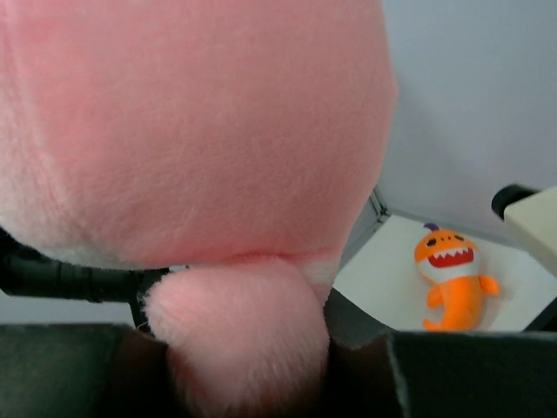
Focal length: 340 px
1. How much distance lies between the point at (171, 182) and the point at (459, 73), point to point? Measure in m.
About 0.616 m, straight-line.
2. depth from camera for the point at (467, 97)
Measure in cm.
Approximately 56.2 cm.
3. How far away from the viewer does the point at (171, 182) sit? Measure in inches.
The point at (171, 182) sits about 2.5 in away.
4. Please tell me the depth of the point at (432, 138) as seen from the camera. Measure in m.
Estimated at 0.681 m.
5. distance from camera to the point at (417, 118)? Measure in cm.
The depth is 67.6 cm.
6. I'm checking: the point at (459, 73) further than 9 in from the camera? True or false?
true
